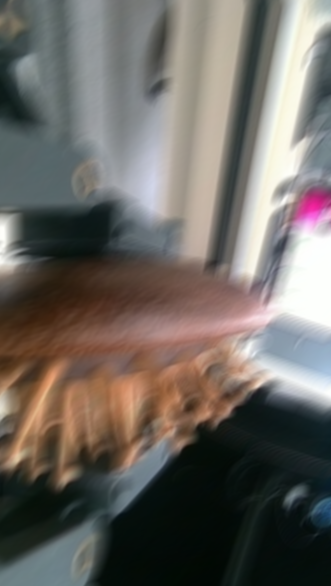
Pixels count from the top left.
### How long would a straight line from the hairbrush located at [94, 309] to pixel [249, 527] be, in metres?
1.305

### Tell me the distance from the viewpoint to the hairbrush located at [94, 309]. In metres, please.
0.068

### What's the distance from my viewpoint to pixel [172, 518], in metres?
1.238

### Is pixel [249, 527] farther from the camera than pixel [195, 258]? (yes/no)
no

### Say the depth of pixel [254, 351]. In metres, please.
1.820

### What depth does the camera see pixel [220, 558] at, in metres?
1.111

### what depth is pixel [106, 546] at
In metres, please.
1.160

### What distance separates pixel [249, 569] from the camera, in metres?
1.062

